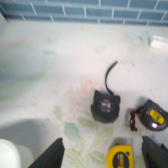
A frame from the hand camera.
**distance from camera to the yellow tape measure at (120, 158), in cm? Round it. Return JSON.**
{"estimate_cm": 17}

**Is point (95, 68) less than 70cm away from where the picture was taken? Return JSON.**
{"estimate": true}

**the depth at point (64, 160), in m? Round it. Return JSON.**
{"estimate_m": 0.21}

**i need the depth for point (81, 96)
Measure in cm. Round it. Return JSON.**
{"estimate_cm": 27}

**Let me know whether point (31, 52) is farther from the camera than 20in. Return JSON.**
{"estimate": false}

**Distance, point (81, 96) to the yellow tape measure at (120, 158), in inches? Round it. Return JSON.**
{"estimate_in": 6}

